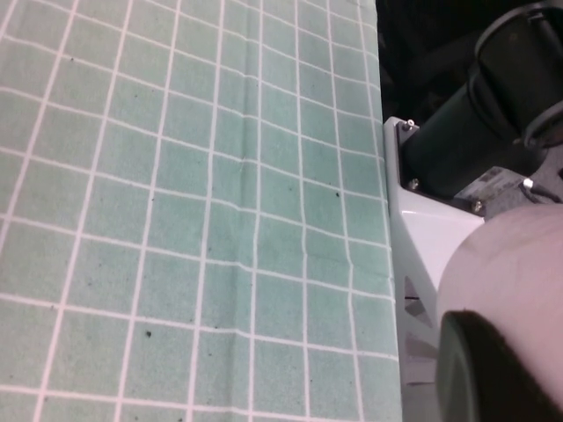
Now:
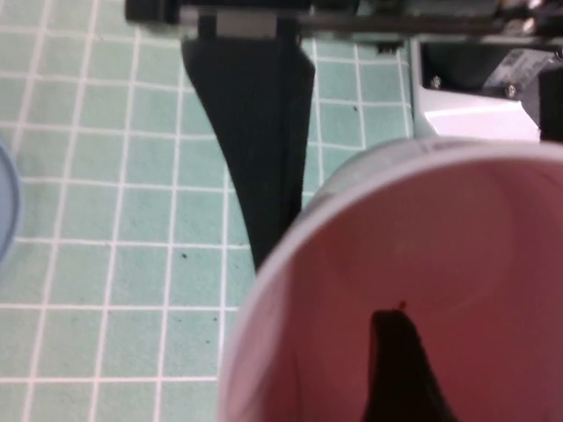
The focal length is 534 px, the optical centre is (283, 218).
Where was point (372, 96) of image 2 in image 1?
[352, 184]
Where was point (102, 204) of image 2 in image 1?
[52, 255]
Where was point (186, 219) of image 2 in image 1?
[153, 288]
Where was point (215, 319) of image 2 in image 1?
[180, 418]
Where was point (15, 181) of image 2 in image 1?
out of view
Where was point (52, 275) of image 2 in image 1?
out of view
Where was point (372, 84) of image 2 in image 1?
[352, 175]
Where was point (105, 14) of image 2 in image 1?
[77, 39]
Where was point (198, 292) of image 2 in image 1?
[162, 381]
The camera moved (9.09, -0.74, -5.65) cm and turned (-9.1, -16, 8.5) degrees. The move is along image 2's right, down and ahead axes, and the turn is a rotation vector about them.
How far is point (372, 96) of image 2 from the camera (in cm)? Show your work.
Match in image 1: (352, 184)
Lens distortion: small
Without the rotation = (352, 184) rotated by (9.1, 16, -8.5) degrees = (504, 68)
Disparity in x = 504 - 372 = 132 px
Pixels from centre = 504 - 283 = 221 px
Depth = (focal length × move right - pixels from centre × move ahead) / disparity = (534 × 9.09 - 221 × (-5.65)) / 132 = (4854.06 - (-1248.65)) / 132 = 6102.71 / 132 = 46.2 cm
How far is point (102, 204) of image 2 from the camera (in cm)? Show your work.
Match in image 1: (52, 255)
Lens distortion: small
Without the rotation = (52, 255) rotated by (9.1, 16, -8.5) degrees = (215, 191)
Disparity in x = 215 - 102 = 113 px
Pixels from centre = 215 - 283 = -68 px
Depth = (focal length × move right - pixels from centre × move ahead) / disparity = (534 × 9.09 - (-68) × (-5.65)) / 113 = (4854.06 - 384.2) / 113 = 4469.86 / 113 = 39.6 cm
